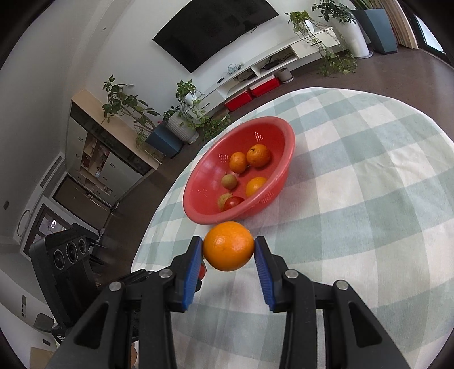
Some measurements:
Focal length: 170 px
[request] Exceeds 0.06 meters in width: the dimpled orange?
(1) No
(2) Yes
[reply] (1) No
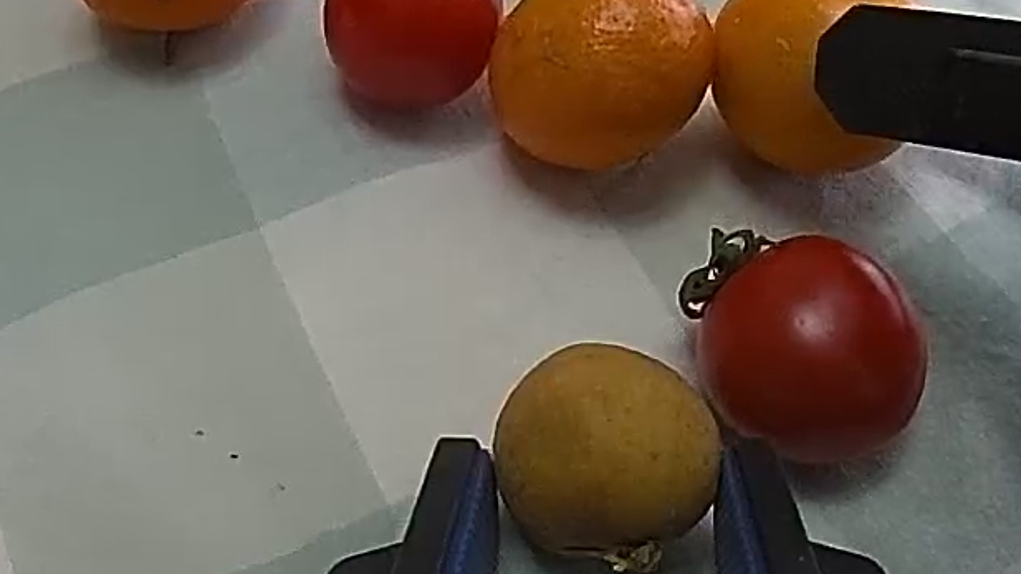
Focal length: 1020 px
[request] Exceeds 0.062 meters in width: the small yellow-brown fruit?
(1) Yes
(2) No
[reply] (2) No
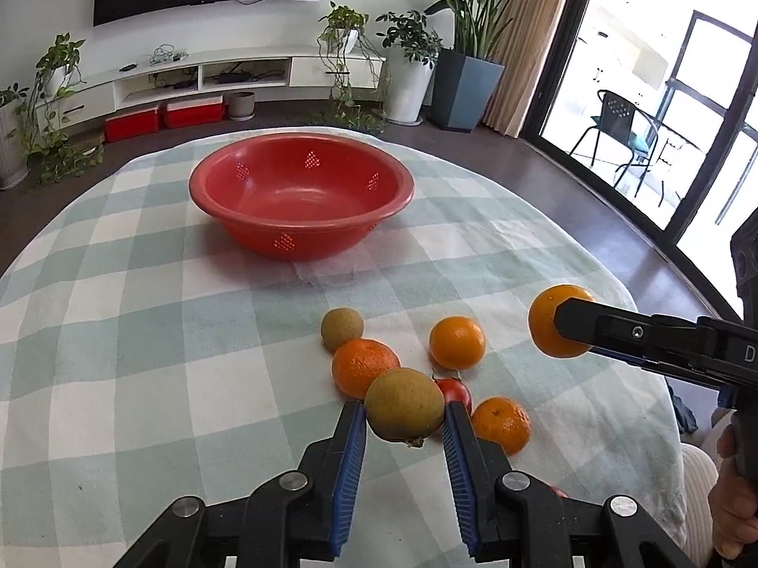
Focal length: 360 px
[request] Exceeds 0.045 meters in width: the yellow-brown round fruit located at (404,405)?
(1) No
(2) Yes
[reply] (1) No
